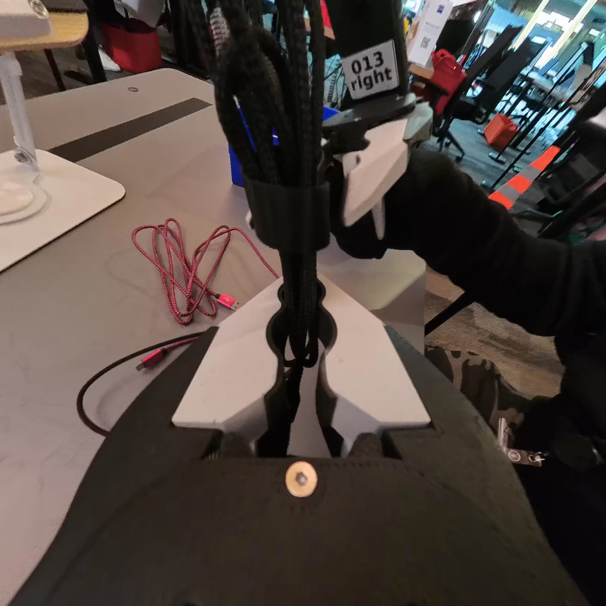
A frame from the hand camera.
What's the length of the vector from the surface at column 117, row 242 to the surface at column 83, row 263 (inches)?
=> 1.8 inches
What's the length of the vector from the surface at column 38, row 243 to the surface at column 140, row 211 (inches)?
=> 4.6 inches
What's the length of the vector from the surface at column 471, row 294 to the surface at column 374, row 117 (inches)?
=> 10.4 inches
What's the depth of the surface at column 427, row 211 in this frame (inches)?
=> 10.1 inches
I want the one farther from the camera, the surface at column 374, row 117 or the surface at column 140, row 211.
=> the surface at column 140, row 211
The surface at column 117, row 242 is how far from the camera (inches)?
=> 12.5 inches
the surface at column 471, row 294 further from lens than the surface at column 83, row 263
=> yes
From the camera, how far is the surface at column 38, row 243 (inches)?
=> 11.3 inches
